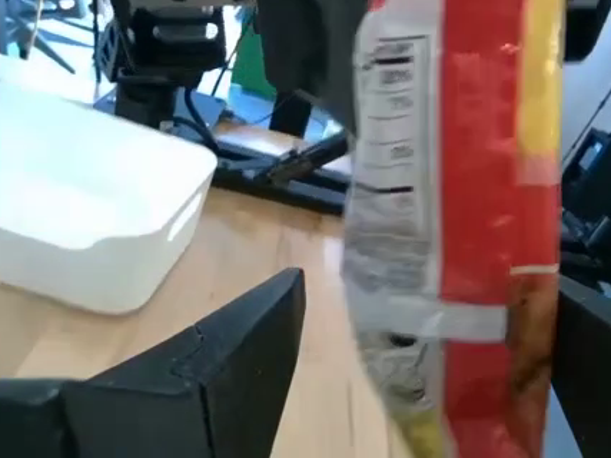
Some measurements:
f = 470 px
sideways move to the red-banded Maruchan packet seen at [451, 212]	right: 4 mm
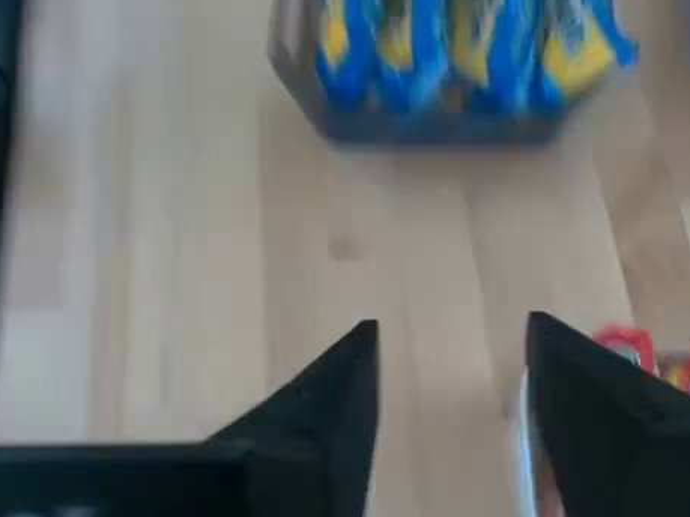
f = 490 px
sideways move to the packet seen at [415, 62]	left: 2 mm
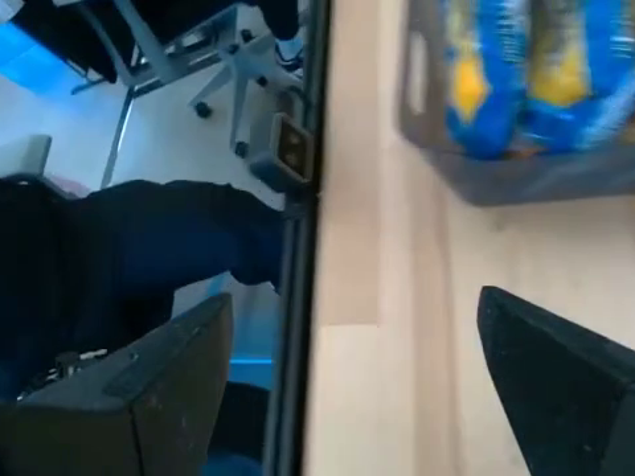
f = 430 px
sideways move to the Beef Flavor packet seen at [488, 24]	right: 62 mm
